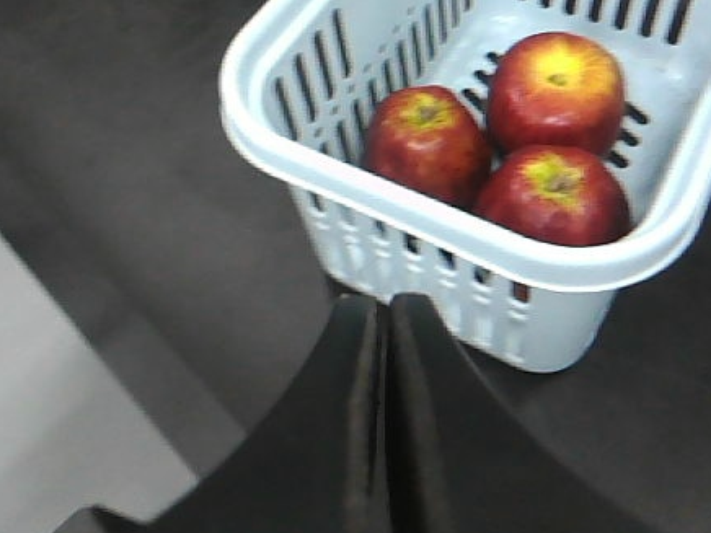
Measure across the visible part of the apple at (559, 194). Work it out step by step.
Actual span ≈ 6.2 cm
Edges: (495, 173), (628, 217)
Apparent span = √((628 − 495)² + (217 − 173)²) = 140 px
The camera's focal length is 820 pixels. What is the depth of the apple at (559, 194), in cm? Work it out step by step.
Depth = focal length × actual span ÷ apparent span = 820 × 6.2 ÷ 140 = 36.3 cm
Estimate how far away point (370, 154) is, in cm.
40.2
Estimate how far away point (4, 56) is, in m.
0.556
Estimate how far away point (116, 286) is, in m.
0.426
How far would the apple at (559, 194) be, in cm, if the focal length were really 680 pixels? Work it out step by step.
Depth = focal length × actual span ÷ apparent span = 680 × 6.2 ÷ 140 = 30.1 cm
